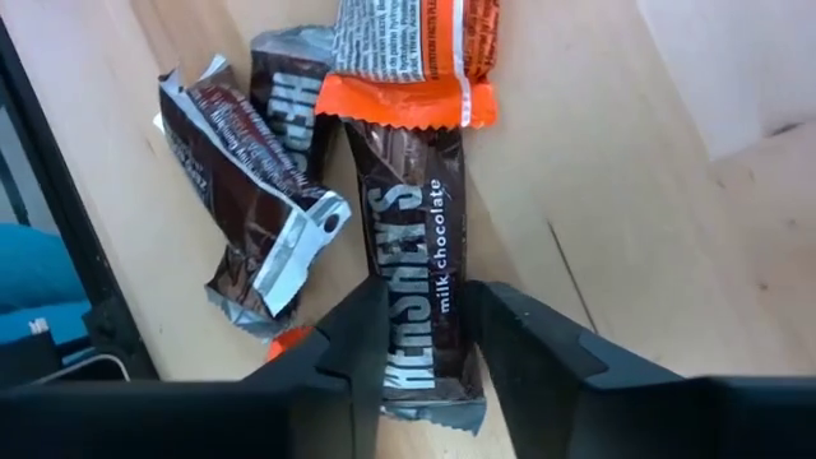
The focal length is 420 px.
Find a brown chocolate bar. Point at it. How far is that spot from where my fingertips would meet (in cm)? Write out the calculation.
Where the fingertips would meet: at (446, 297), depth ≈ 10.9 cm
Brown chocolate bar: at (409, 161), depth ≈ 9.0 cm
Forward = object depth - fingertip depth = 9.0 - 10.9 = -1.9 cm
Right of the fingertips ≈ -1.0 cm
Down from the fingertips ≈ -3.3 cm
Straight-line distance = √(forward² + right² + down²) = √((-1.9)² + (-1.0)² + (-3.3)²) = 3.9 cm
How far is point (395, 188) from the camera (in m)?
0.092
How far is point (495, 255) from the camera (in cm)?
10.3
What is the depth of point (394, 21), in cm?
8.2
